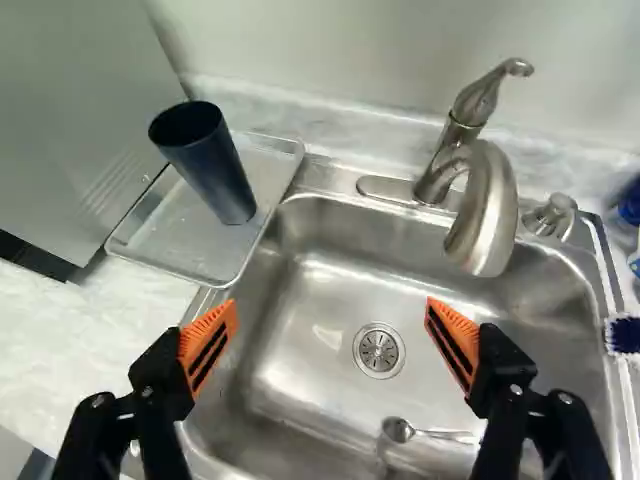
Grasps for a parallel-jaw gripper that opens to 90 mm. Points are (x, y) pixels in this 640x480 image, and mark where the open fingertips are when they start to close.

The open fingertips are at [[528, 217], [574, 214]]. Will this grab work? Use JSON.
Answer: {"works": true}

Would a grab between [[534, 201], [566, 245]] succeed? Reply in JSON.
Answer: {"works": true}

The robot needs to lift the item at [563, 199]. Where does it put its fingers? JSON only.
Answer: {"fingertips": [[527, 200], [572, 233]]}

